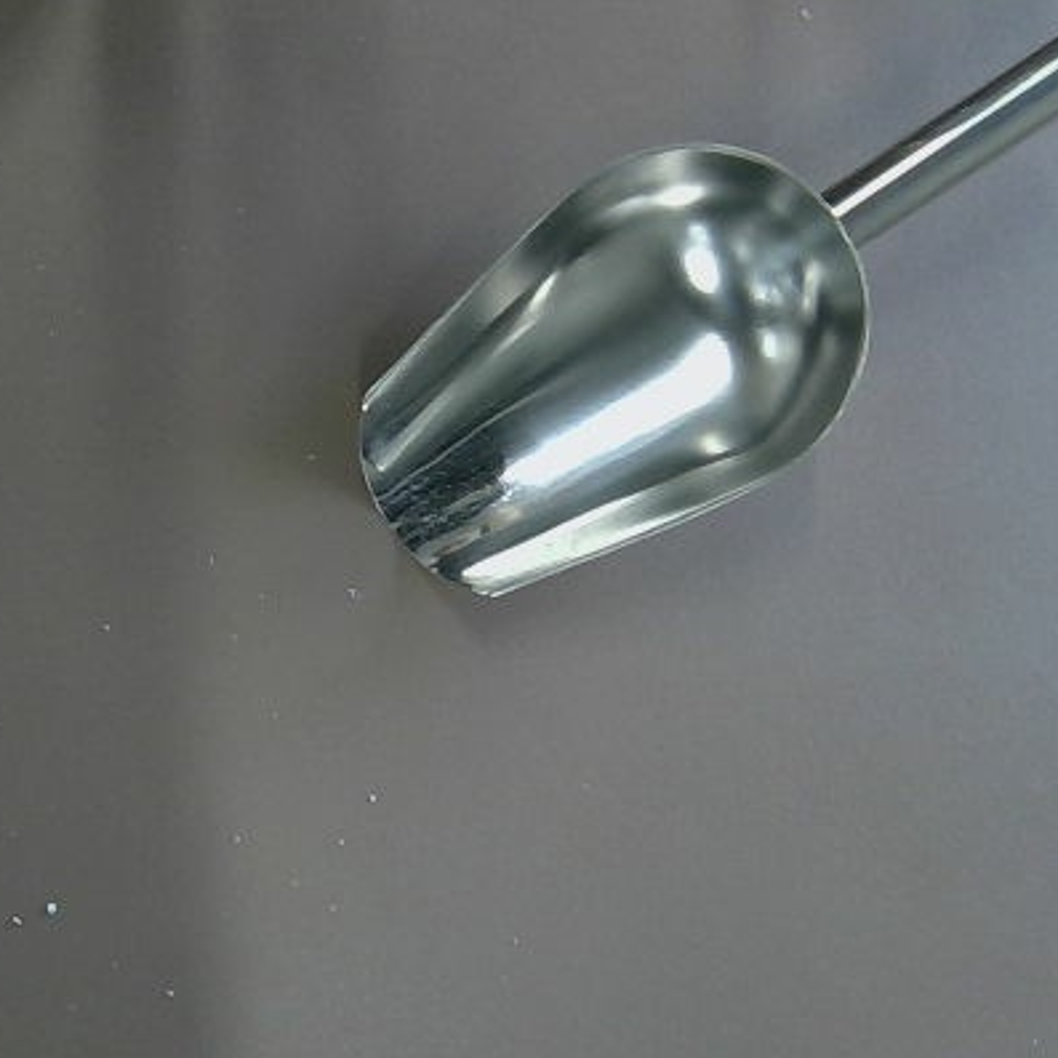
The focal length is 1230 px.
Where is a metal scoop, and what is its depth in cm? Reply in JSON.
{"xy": [662, 345], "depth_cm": 35.1}
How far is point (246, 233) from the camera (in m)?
0.374
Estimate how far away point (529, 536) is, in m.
0.357
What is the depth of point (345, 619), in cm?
37.5
